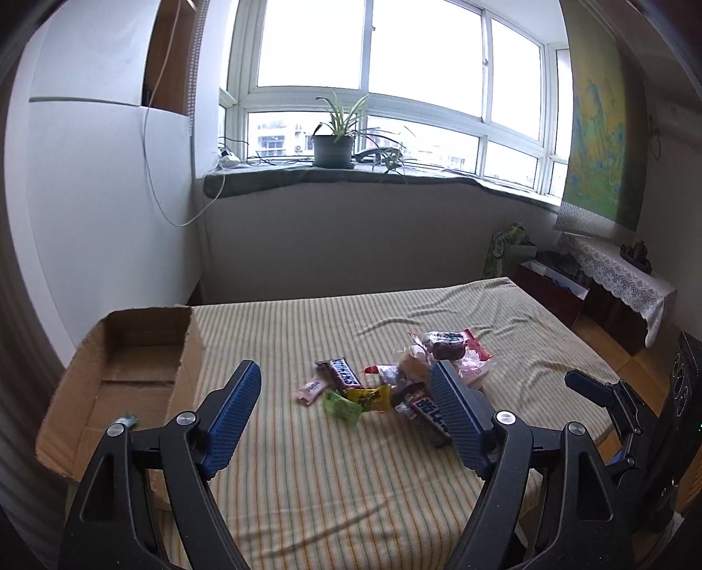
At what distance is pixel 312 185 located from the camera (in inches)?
30.16

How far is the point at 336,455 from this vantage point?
227 mm

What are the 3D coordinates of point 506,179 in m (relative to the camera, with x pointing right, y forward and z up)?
(1.247, 1.696, 0.872)

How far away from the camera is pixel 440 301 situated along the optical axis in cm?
49.2

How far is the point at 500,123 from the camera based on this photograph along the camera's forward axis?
1.449m

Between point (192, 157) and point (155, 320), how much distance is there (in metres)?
0.590

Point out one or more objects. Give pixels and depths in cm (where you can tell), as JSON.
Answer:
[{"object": "potted plant", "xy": [333, 140], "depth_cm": 77.3}, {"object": "open cardboard box", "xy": [118, 377]}, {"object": "small green sweet", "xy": [125, 422]}, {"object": "green candy", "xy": [341, 404], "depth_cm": 26.8}, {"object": "yellow packet", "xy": [370, 398], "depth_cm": 26.6}, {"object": "lace-covered side table", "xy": [614, 281]}]

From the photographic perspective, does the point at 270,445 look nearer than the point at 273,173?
Yes

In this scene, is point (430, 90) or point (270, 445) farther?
point (430, 90)

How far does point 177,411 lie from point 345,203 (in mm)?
740

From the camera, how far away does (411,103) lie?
1330mm

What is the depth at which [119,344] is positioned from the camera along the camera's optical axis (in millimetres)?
303

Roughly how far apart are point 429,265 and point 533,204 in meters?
0.596

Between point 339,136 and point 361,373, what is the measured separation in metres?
0.747

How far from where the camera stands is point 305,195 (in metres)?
0.777

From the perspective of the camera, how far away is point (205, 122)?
69.0 centimetres

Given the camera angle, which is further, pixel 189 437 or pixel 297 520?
pixel 297 520

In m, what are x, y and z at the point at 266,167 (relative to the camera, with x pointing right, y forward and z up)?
(-0.260, 0.796, 0.410)
